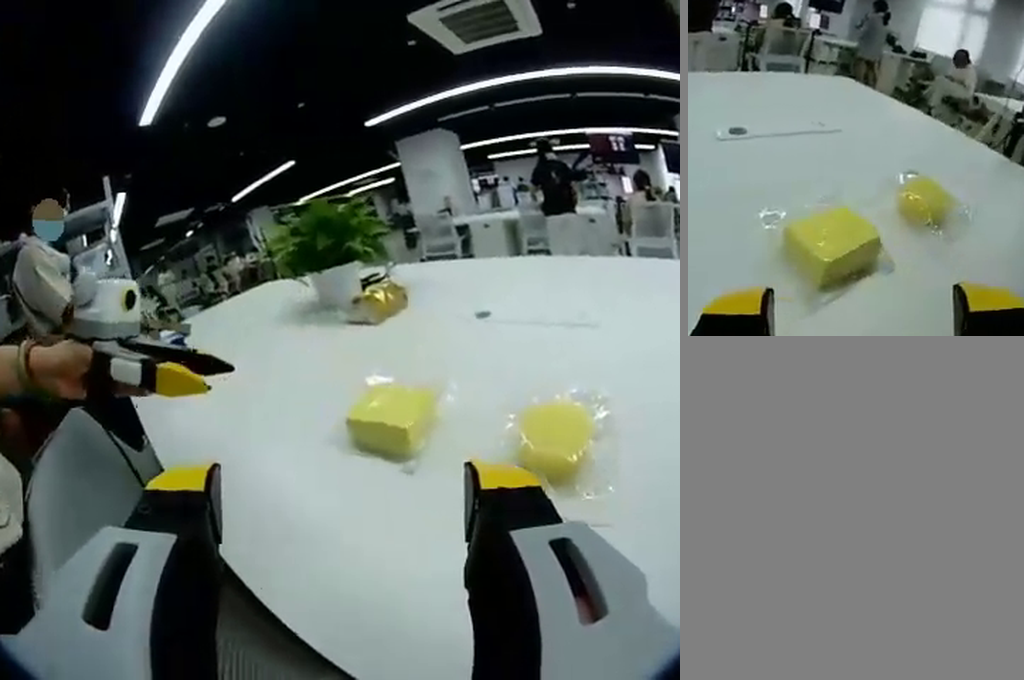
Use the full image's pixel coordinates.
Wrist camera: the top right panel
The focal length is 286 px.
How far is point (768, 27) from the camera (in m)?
2.587
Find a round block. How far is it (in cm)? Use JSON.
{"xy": [925, 198], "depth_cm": 41.2}
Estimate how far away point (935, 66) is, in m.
4.841
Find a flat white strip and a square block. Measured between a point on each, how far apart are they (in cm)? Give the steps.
Flat white strip: pixel (778, 131), depth ≈ 59.9 cm
Square block: pixel (831, 244), depth ≈ 28.1 cm
Difference across the image ≈ 21.1 cm
Depth difference = 59.9 - 28.1 = 31.8 cm
Distance = √(difference across the image² + depth difference²) = √(21.1² + 31.8²) = 38.2 cm
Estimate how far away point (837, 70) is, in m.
4.498
